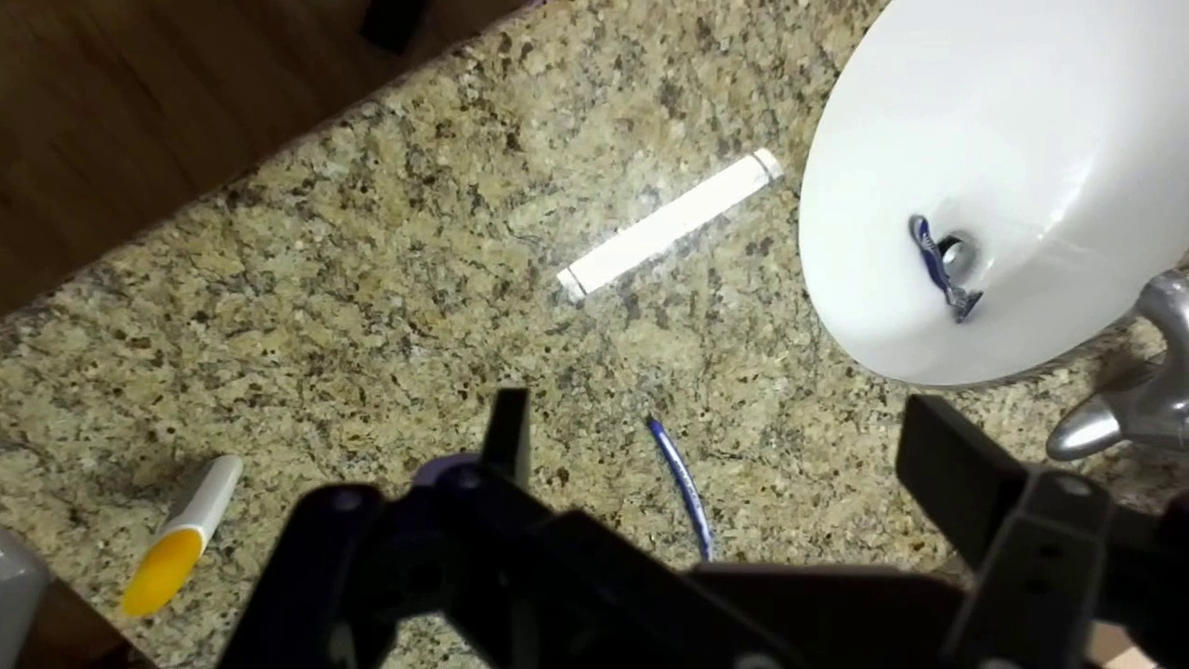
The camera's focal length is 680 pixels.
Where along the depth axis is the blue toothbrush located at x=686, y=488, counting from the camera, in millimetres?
Approximately 515 millimetres.
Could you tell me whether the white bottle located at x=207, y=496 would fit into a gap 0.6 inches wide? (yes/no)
no
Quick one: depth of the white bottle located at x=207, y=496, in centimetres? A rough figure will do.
38 centimetres from the camera.
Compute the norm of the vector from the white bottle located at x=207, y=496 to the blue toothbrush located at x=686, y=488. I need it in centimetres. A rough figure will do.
Roughly 32 centimetres in a straight line.
